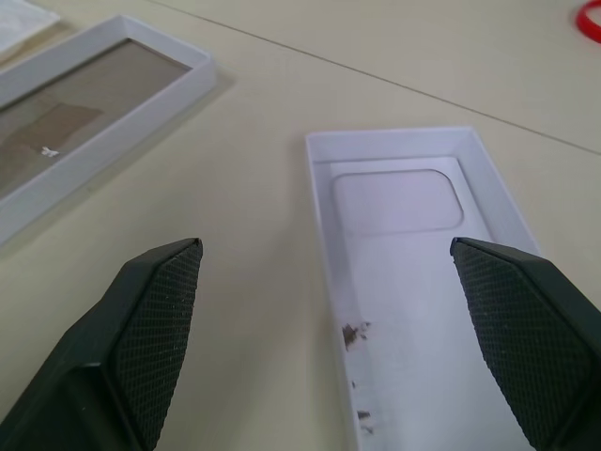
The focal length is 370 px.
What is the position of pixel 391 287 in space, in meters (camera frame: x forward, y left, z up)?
(0.177, -0.046, -0.030)

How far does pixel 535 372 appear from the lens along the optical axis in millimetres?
67

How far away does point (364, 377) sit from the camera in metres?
0.154

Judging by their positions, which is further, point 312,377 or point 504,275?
point 312,377

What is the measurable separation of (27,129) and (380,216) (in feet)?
0.739

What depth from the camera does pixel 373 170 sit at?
22.1 cm

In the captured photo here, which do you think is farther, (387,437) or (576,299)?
(387,437)

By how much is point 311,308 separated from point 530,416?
108 millimetres

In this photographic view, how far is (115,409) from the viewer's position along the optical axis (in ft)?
0.190

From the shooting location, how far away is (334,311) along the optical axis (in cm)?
17.0

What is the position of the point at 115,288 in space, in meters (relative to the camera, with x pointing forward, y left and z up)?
(0.068, 0.033, -0.012)

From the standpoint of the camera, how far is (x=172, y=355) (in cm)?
7.6

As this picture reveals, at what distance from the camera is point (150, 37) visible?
0.284 meters

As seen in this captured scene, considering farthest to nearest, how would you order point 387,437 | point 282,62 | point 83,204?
point 282,62, point 83,204, point 387,437

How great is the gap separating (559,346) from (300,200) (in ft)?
0.508

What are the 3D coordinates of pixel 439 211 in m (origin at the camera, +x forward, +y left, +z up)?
(0.205, -0.080, 0.007)

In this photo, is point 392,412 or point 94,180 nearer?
point 392,412

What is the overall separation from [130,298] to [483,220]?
0.628ft

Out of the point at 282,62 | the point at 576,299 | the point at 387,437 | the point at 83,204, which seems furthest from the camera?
the point at 282,62

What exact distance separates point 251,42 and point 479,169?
0.664 ft

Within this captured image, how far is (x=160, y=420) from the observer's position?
0.069 m

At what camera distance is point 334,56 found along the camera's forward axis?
0.960 ft

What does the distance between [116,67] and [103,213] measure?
138mm
